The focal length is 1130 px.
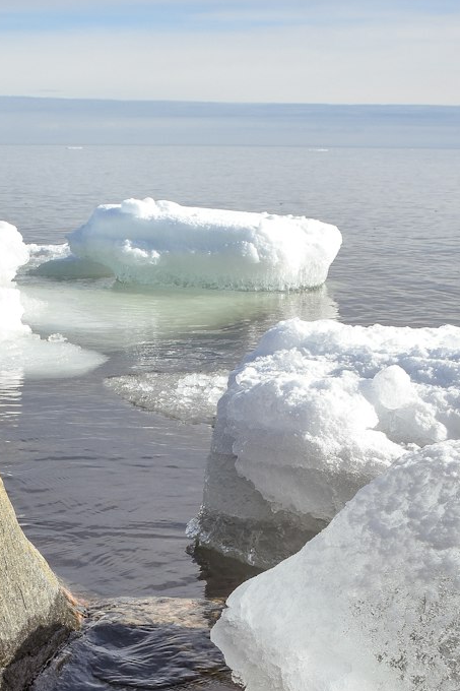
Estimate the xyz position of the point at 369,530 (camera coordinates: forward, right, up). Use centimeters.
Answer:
(565, 70, -93)

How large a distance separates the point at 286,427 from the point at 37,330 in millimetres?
11294

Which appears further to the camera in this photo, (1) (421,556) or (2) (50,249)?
(2) (50,249)

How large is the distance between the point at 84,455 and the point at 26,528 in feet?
7.51

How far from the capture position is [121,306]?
2071cm

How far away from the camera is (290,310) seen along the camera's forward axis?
20.8 metres

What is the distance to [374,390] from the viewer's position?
8462 millimetres

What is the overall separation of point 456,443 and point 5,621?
2.51m

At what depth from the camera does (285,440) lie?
7754 mm

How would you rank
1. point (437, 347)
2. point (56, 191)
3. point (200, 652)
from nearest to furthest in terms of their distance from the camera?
point (200, 652)
point (437, 347)
point (56, 191)

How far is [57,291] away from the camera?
22.4 metres

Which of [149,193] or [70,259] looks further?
[149,193]

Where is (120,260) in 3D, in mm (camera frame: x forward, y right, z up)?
(22059, -2111, 1605)

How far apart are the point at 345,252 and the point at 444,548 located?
82.8ft

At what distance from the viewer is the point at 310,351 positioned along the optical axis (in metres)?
9.89

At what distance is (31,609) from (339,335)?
16.1ft

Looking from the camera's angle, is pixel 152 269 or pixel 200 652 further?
pixel 152 269

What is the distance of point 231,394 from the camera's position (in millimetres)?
8539

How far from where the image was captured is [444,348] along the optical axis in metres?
9.45

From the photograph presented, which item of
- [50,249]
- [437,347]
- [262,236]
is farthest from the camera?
[50,249]

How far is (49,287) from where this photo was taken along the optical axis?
22864mm

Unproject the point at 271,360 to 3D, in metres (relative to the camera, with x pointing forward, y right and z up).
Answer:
(9.47, 0.34, -0.13)

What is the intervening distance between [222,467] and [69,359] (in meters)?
8.22
